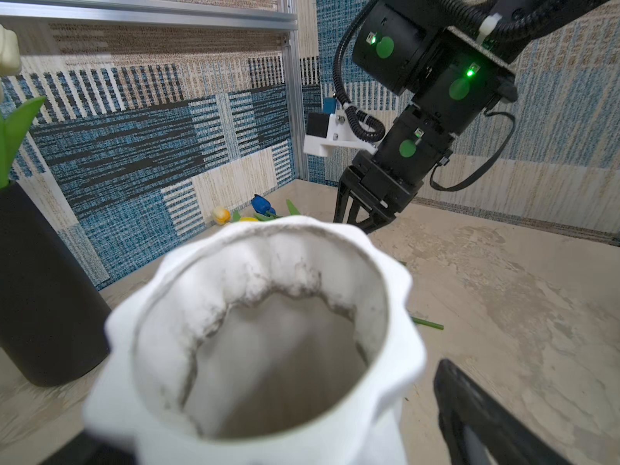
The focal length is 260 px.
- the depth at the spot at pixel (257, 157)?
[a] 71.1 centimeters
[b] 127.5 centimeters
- a
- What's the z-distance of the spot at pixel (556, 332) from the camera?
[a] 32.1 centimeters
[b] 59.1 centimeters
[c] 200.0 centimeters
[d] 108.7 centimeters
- a
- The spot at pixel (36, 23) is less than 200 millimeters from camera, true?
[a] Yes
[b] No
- b
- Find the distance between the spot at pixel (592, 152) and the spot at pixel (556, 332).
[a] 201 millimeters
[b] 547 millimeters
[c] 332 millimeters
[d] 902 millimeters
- c
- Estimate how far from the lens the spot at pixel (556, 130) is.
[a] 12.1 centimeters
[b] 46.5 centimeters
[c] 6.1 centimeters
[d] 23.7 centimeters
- b
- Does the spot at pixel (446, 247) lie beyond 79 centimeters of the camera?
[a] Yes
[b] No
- b
